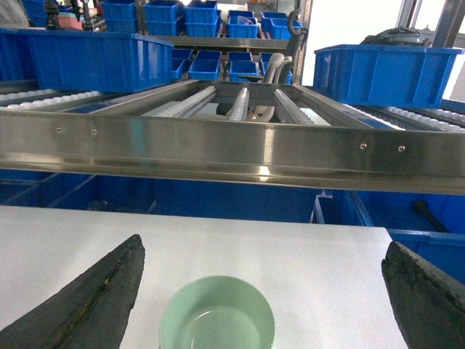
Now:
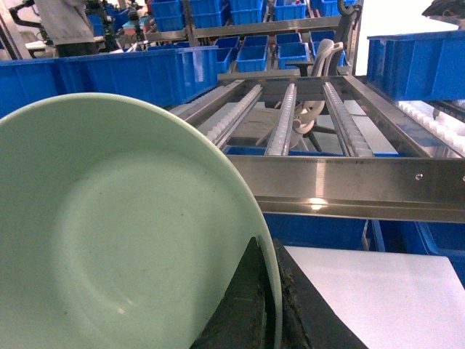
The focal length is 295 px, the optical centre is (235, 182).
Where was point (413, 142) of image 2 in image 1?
[356, 120]
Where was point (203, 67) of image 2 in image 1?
[158, 62]
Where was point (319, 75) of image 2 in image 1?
[270, 83]
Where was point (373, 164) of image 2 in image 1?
[324, 132]
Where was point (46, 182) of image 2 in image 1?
out of view
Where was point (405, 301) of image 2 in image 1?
[351, 262]
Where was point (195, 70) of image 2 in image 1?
[150, 61]
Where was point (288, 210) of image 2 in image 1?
[244, 178]
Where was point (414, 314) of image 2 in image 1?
[359, 272]
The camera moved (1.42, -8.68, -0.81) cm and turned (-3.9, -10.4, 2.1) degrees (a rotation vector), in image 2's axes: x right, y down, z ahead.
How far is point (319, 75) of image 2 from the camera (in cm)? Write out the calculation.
Same point in image 1: (270, 83)
Lens distortion: small
Corrected for the turn = (270, 83) rotated by (3.9, 10.4, -2.1) degrees = (323, 53)
Shift in y = 53 − 75 = -22 px
Pixels from centre = 53 − 182 = -129 px
Depth = (focal length × move down − pixels from centre × move ahead) ÷ shift = (295 × (-8.68) − (-129) × (-0.81)) ÷ (-22) = (-2560.6 − 104.49) ÷ (-22) = -2665.09 ÷ (-22) = 121.1 cm
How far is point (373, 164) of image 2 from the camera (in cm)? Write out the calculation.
Same point in image 1: (324, 132)
Lens distortion: small
Corrected for the turn = (324, 132) rotated by (3.9, 10.4, -2.1) degrees = (386, 102)
Shift in y = 102 − 164 = -62 px
Pixels from centre = 102 − 182 = -80 px
Depth = (focal length × move down − pixels from centre × move ahead) ÷ shift = (295 × (-8.68) − (-80) × (-0.81)) ÷ (-62) = (-2560.6 − 64.8) ÷ (-62) = -2625.4 ÷ (-62) = 42.3 cm
